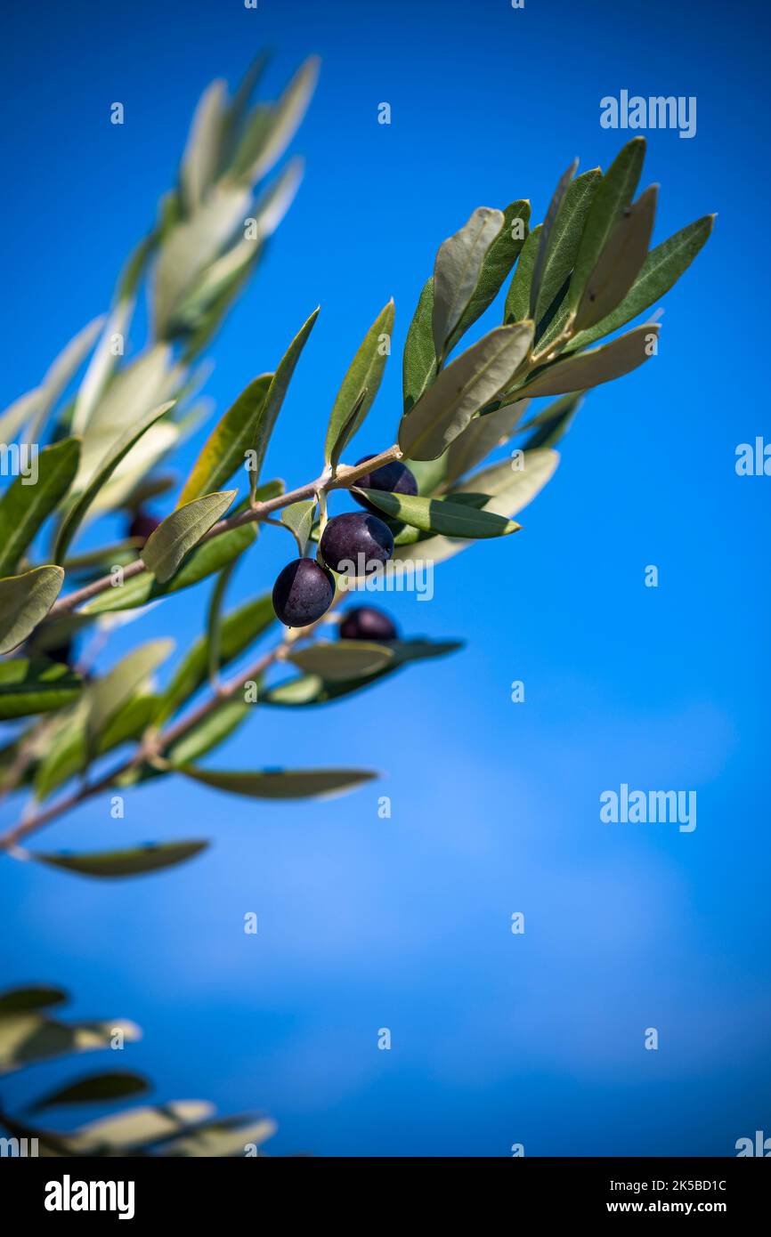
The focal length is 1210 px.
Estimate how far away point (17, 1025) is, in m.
0.371
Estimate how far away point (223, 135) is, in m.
0.452
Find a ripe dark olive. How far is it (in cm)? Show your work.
Location: (355, 543)
Edge pixels: (320, 547), (393, 539)
Apparent size = sqrt((393 - 320)^2 + (547 - 539)^2) = 73 px
True size ≈ 1.5 cm
Distance from the camera = focal length * true size / apparent size = 1210 * 1.5 / 73 = 24.9 cm
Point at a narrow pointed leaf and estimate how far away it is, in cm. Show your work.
Location: (279, 782)
Edge pixels: (178, 772), (369, 780)
Apparent size = sqrt((369 - 178)^2 + (780 - 772)^2) = 191 px
True size ≈ 5.6 cm
Distance from the camera = focal length * true size / apparent size = 1210 * 5.6 / 191 = 35.5 cm
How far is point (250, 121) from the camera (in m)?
0.452
